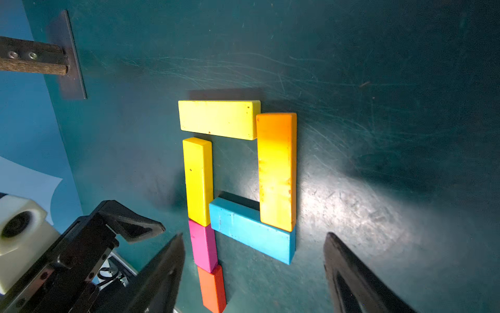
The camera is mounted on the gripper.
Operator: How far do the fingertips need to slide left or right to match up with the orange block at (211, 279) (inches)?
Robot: 1.9 left
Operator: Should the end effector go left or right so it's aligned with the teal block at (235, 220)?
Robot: left
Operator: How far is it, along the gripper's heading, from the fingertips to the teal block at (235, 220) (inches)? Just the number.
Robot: 2.5
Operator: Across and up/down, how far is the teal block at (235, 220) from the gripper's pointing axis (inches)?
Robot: 0.6 left / 1.8 down
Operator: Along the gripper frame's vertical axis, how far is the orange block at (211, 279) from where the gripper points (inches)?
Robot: 5.6 down
